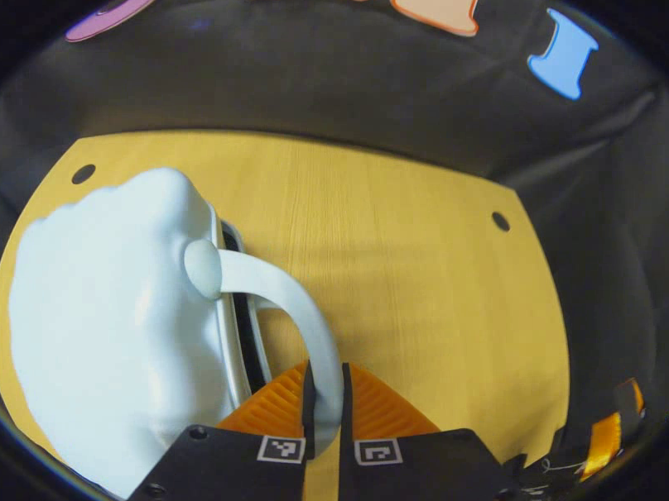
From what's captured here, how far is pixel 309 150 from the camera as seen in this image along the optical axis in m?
0.467

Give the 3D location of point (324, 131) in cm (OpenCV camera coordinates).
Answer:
(-1.7, -24.9, 44.0)

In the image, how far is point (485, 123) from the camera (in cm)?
39.4

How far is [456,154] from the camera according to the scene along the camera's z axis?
1.582ft

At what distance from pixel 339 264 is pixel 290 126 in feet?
0.983

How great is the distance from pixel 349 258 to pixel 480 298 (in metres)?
0.235

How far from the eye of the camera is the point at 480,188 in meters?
0.562

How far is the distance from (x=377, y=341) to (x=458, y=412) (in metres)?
0.177

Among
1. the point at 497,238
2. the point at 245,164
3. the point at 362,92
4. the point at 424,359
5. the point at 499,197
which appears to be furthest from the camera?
the point at 499,197

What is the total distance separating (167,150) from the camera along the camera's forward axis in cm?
38.9

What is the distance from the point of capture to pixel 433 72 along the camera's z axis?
1.007 feet

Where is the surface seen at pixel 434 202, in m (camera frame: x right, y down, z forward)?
(0.192, -0.108, 0.478)

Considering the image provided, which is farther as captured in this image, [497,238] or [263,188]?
[497,238]

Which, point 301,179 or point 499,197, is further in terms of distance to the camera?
point 499,197

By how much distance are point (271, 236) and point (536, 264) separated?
1.869 feet

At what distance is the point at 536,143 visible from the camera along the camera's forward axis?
1.345ft

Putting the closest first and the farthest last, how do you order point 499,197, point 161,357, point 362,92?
point 161,357 → point 362,92 → point 499,197

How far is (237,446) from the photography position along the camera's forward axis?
57 mm

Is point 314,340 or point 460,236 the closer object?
point 314,340

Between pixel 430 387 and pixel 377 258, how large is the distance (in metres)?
0.219

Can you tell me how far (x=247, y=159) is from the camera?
0.418 meters

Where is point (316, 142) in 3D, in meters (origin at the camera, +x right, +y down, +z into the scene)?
(-0.034, -0.240, 0.477)

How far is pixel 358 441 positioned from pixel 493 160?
24.56 inches
